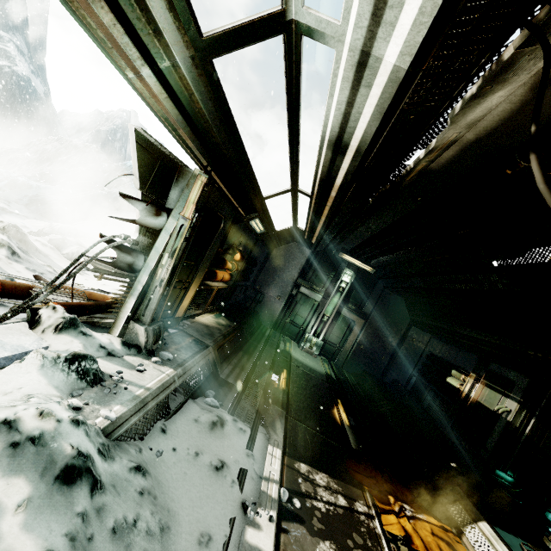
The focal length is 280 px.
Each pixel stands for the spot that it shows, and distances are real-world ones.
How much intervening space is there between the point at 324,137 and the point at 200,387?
414 centimetres

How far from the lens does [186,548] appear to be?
2236mm

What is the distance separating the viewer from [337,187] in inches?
174

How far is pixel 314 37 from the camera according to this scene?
6.70 ft

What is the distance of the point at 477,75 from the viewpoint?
6.68ft

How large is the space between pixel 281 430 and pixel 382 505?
69.5 inches

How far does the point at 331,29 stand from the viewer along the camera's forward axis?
1.92m

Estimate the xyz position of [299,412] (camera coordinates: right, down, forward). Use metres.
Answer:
(0.50, 2.91, 5.83)

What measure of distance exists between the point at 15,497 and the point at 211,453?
6.90ft

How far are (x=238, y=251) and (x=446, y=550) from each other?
7117 millimetres

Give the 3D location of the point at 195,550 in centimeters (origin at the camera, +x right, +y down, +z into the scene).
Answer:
(-65, 226, 226)

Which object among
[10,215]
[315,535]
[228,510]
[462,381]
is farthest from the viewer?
[10,215]

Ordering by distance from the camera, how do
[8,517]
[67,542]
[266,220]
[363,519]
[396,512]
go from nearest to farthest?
[8,517] → [67,542] → [363,519] → [396,512] → [266,220]

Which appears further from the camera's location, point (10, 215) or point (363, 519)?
point (10, 215)

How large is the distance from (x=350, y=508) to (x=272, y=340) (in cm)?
696

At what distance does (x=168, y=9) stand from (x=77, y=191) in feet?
58.6

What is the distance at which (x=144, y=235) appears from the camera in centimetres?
419

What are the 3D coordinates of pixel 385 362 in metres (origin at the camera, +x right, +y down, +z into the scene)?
(4.86, 3.83, 12.20)

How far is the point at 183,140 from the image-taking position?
2.99 metres

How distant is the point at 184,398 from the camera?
401 cm

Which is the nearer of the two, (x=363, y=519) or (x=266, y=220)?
(x=363, y=519)

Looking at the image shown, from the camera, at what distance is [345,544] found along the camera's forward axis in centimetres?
317
